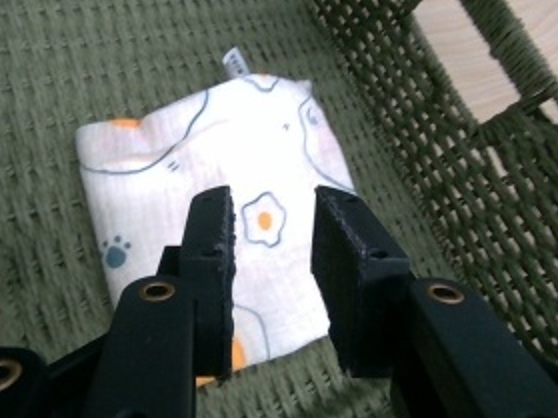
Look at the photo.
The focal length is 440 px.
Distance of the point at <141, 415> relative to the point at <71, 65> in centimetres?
24.9 centimetres
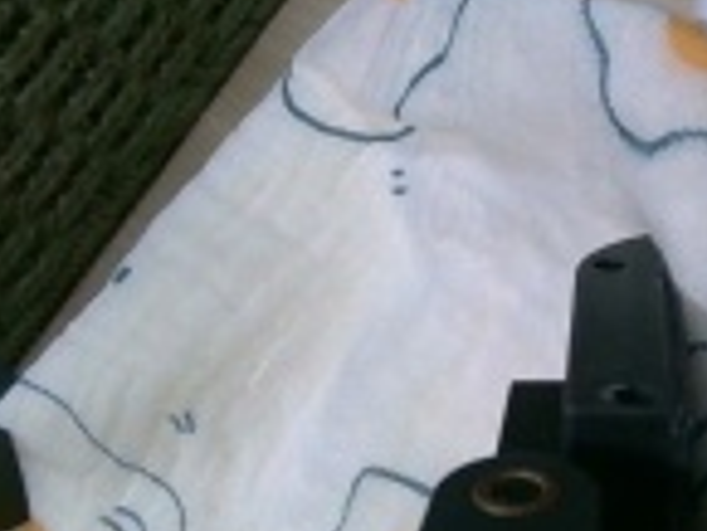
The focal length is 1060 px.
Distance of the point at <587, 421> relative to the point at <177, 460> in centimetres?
11.0 centimetres
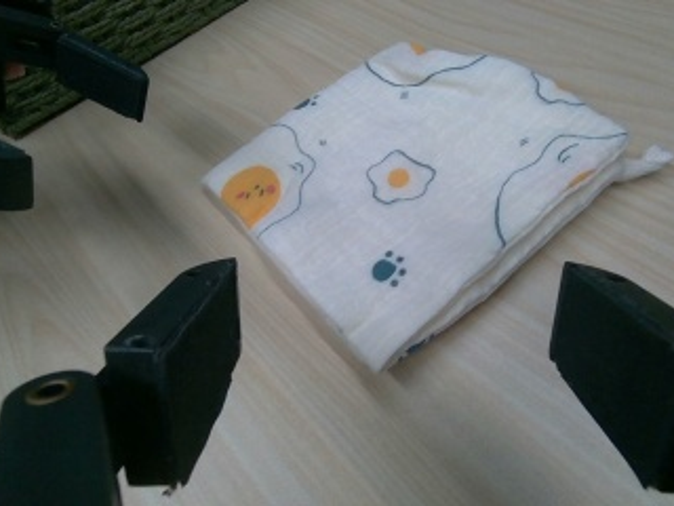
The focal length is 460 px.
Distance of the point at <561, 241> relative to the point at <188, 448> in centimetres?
17.3 centimetres
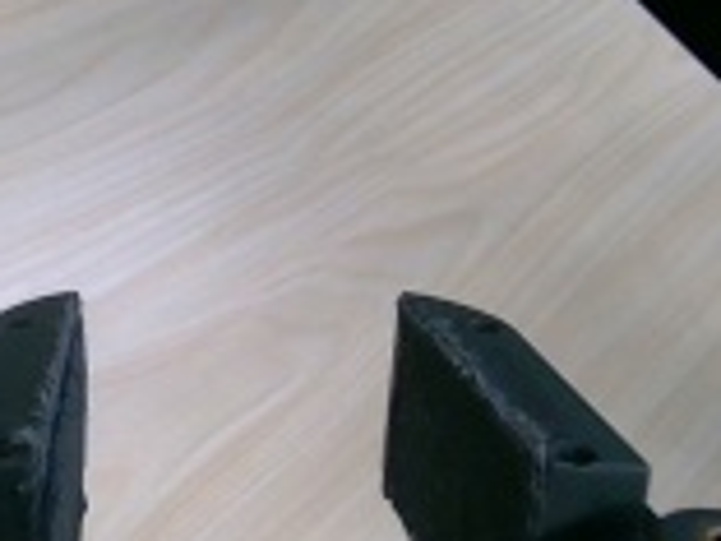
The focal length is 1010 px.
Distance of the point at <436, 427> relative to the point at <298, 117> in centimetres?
33.0 centimetres
